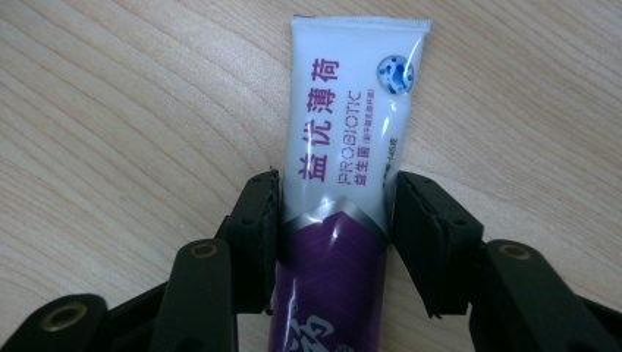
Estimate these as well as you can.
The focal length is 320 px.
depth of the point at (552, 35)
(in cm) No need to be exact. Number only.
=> 11
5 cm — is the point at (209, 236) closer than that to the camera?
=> no
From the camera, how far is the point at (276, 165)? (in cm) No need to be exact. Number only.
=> 11
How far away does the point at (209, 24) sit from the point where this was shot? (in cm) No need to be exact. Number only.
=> 12
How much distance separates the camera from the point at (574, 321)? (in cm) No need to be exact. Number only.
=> 5
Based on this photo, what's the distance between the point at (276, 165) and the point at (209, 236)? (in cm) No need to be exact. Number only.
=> 4
